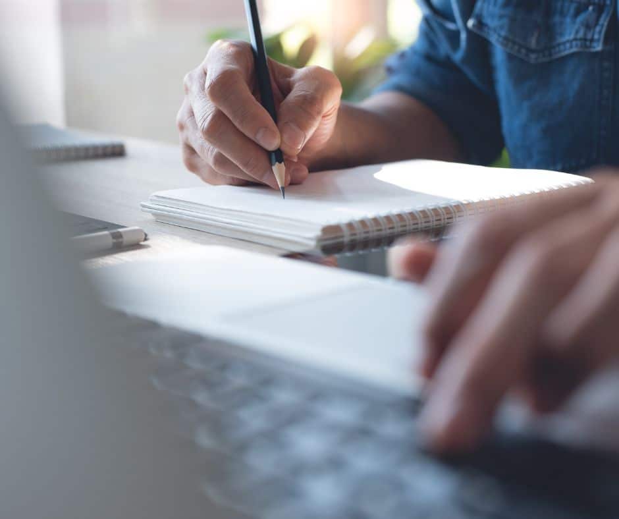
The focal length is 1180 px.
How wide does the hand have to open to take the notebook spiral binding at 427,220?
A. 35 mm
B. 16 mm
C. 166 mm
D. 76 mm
B. 16 mm
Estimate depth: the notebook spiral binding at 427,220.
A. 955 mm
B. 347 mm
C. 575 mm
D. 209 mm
C. 575 mm
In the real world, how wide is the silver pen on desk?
9 mm
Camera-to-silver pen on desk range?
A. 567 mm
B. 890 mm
A. 567 mm
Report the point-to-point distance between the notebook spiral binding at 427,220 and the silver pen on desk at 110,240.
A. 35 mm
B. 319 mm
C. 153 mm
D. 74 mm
C. 153 mm
